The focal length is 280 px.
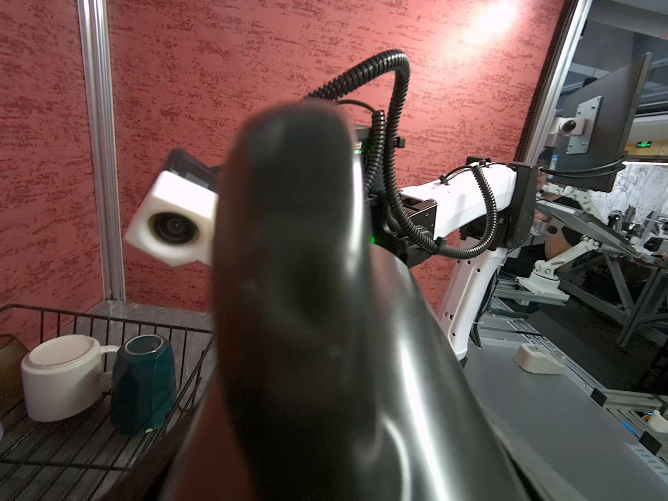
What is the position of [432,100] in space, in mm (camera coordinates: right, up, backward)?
(240, 341, -679)

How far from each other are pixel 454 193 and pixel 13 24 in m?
0.719

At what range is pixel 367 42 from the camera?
0.637 meters

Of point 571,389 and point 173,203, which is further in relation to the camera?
point 571,389

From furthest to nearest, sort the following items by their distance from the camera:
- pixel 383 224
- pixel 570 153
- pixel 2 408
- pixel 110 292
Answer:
pixel 110 292, pixel 570 153, pixel 2 408, pixel 383 224

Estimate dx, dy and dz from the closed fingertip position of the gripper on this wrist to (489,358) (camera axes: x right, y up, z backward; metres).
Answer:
(0.422, -0.221, -0.666)

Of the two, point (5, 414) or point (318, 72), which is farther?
point (318, 72)

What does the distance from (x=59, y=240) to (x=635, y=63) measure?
1.180 metres

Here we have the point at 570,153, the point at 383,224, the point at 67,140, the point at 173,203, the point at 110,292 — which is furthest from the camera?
the point at 110,292

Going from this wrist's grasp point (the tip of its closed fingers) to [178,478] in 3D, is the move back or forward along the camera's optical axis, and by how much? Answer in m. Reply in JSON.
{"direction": "back", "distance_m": 0.032}

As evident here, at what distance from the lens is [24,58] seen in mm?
476

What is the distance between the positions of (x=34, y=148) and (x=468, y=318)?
81.2 centimetres

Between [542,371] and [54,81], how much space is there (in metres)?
1.244

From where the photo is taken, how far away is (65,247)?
23.96 inches

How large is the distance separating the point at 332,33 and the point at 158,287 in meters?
0.750

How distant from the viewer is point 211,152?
0.690 meters

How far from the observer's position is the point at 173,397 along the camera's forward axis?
442 millimetres

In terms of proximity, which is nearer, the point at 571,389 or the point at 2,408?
the point at 2,408

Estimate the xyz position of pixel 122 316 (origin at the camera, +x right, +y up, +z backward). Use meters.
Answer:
(-0.499, -0.145, -0.672)

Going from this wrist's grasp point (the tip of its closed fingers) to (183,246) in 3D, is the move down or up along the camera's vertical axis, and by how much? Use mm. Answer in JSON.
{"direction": "up", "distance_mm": 52}

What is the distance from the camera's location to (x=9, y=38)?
0.449 meters

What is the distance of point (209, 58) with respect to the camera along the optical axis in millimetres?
631

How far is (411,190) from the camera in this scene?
321 millimetres

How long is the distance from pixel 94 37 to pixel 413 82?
69.4 centimetres

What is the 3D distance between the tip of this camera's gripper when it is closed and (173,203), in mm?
108

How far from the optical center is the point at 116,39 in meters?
0.611

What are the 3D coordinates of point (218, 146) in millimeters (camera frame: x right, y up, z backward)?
(-280, 236, -686)
